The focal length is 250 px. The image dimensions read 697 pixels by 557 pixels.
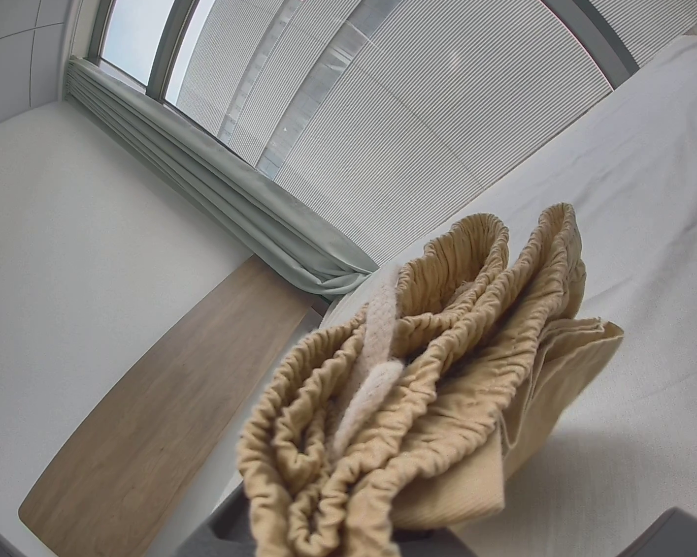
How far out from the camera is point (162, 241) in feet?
3.284

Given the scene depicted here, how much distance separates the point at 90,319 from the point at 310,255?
0.943 meters

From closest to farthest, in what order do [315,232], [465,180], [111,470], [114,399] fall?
[111,470] < [114,399] < [465,180] < [315,232]

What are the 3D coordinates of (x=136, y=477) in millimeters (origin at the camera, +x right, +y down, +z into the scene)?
(-619, 572, 450)

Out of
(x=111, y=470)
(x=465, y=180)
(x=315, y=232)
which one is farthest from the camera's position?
(x=315, y=232)

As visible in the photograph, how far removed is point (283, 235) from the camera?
1133mm

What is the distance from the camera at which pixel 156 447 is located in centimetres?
54.3

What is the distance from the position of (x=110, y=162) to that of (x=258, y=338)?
4.420ft

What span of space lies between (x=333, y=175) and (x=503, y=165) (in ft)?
2.278

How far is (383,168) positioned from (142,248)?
1097 mm

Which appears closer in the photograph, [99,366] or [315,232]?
[99,366]

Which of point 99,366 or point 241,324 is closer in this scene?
point 99,366

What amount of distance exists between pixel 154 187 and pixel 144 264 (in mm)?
532

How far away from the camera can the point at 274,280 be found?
1.204 m

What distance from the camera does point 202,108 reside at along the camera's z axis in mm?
1108

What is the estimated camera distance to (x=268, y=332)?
1.030 metres

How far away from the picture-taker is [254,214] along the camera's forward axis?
1112 millimetres

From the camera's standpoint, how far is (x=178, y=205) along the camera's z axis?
3.808ft

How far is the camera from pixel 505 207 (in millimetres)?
608

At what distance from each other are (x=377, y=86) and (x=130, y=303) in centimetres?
126.2

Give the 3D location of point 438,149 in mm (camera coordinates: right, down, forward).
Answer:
(349, -497, 925)

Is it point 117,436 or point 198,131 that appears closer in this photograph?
point 117,436

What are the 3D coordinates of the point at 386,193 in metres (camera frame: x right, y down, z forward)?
(0.164, -0.366, 1.083)
